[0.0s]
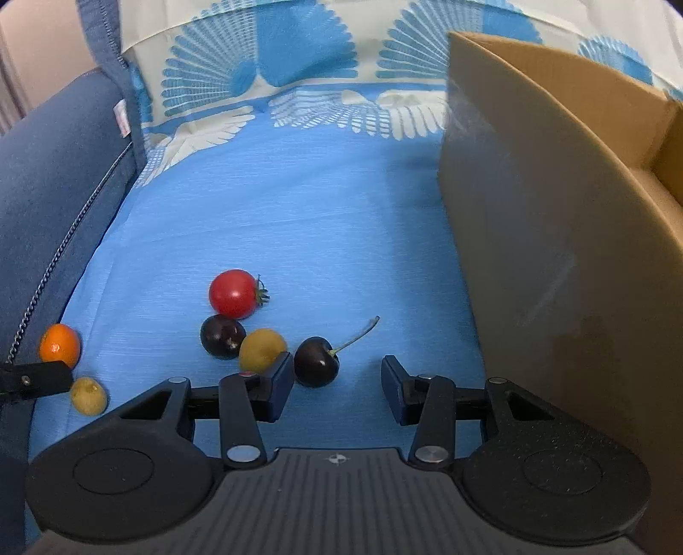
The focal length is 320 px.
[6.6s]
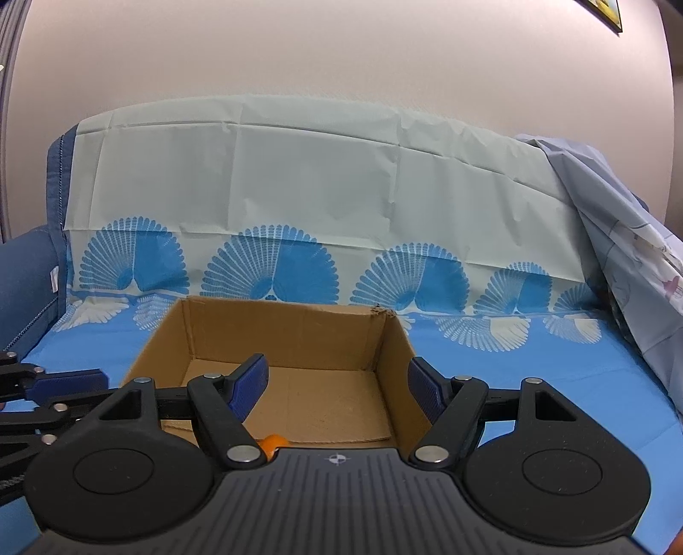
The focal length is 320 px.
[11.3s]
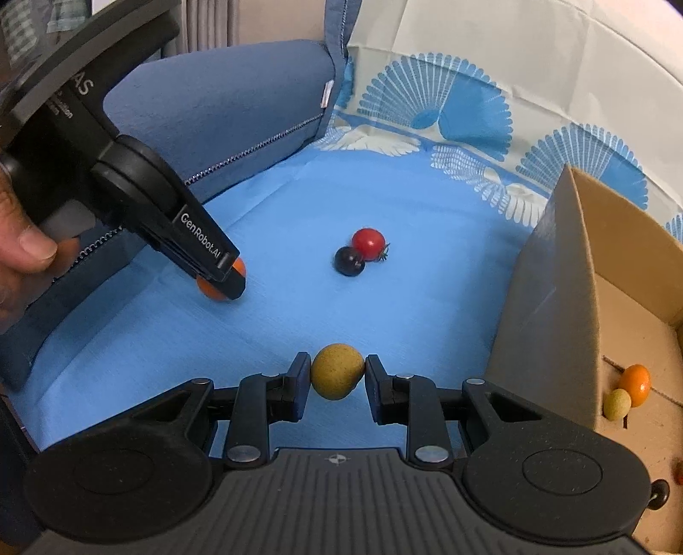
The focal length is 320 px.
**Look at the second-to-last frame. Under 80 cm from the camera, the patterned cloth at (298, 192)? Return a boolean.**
True

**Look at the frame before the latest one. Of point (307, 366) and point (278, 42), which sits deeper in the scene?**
Point (278, 42), it's more distant.

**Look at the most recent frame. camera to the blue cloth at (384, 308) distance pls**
Its depth is about 27.7 cm.

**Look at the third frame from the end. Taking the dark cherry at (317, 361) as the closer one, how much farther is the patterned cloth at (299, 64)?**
The gap is 18.6 cm.

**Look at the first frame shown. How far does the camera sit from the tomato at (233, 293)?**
18.4 cm or so.

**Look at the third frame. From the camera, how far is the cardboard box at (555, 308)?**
The cardboard box at (555, 308) sits about 15.9 cm away.

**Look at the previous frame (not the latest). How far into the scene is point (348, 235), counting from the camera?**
It's about 62.8 cm away.

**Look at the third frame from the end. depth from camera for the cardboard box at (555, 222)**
It's 9.2 cm away.

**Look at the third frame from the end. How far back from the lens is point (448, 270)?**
Roughly 20.5 cm.

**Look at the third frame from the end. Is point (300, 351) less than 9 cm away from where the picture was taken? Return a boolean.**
False

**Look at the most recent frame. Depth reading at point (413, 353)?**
Point (413, 353) sits about 24.8 cm away.

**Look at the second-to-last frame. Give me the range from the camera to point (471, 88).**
About 70.2 cm from the camera.

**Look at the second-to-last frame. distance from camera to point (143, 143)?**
I'd estimate 51.2 cm.

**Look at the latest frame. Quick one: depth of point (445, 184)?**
Depth: 42.9 cm.

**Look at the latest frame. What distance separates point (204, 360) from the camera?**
Close to 22.1 cm.

